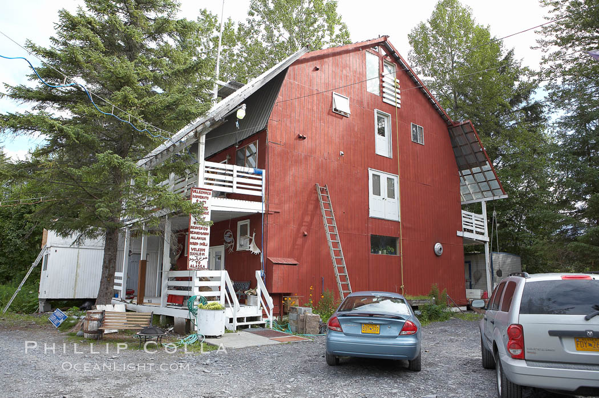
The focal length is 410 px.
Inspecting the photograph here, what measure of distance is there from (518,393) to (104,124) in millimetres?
12054

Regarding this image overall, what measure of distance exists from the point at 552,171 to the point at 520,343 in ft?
54.7

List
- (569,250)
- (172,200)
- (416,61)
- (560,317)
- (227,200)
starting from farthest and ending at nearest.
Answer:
(416,61), (569,250), (227,200), (172,200), (560,317)

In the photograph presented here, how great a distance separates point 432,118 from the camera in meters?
20.5

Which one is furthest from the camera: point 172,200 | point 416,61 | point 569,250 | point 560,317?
point 416,61

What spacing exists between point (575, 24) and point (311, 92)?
1825 cm

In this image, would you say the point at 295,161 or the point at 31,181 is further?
the point at 295,161

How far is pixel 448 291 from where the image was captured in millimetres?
19156

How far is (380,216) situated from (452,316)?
210 inches

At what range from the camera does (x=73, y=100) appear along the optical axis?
11836mm

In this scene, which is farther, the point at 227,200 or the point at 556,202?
the point at 556,202

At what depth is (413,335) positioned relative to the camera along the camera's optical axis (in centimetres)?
673

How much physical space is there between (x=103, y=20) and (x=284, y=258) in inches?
356

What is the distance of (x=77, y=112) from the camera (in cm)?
1106

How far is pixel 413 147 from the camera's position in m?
19.0

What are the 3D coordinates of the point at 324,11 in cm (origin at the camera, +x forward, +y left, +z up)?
(2962, -179, 1354)

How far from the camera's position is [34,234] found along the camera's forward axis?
26.2 meters

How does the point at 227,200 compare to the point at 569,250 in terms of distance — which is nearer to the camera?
the point at 227,200

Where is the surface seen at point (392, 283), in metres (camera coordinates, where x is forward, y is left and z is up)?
(16.64, -3.77, -3.40)

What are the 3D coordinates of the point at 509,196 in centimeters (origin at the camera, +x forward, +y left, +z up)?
(2766, -1414, 17)

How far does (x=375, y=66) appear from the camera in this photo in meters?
18.4

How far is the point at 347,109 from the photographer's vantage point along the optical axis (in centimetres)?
1673

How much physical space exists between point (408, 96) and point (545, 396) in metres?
15.8
